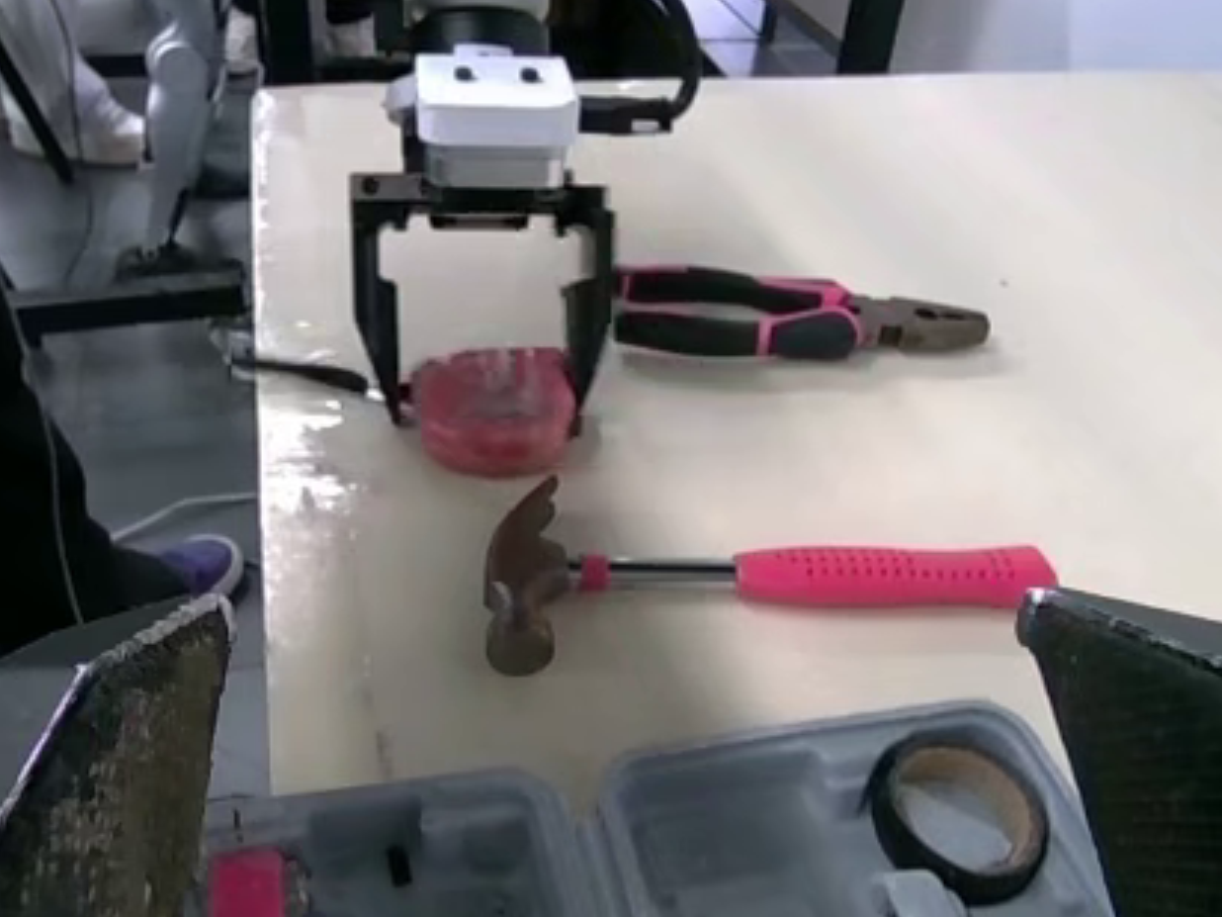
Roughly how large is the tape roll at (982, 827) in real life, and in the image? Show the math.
Actual size ≈ 4.4 cm
Edge pixels: (873, 770), (1043, 859)
Size in the image = √((1043 − 873)² + (859 − 770)²) = 192 px
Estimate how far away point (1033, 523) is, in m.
0.392
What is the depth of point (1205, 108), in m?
0.697
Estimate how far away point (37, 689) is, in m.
0.071
